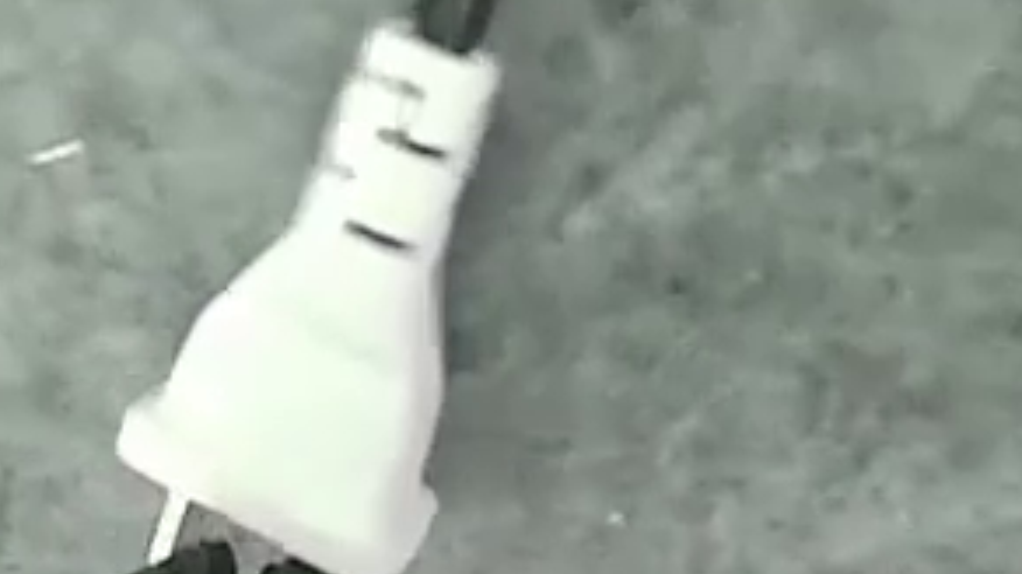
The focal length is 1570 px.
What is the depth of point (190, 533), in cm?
13.7
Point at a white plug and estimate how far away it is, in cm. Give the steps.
Position in the image: (295, 407)
Endpoints: (261, 534), (386, 24)
Size in pixels = √((386 − 261)² + (534 − 24)²) = 525 px
Actual size ≈ 4.0 cm
Depth = focal length × actual size / size in pixels = 1570 × 4.0 / 525 = 12.0 cm
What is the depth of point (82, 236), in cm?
12.2
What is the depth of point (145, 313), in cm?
12.5
